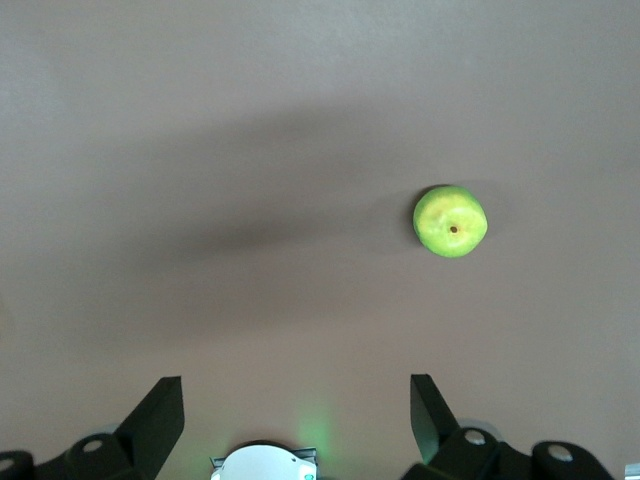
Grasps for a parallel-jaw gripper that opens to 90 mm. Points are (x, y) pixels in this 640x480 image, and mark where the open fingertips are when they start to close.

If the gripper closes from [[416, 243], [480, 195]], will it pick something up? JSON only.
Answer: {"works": true}

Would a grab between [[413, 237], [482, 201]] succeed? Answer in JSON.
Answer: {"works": true}

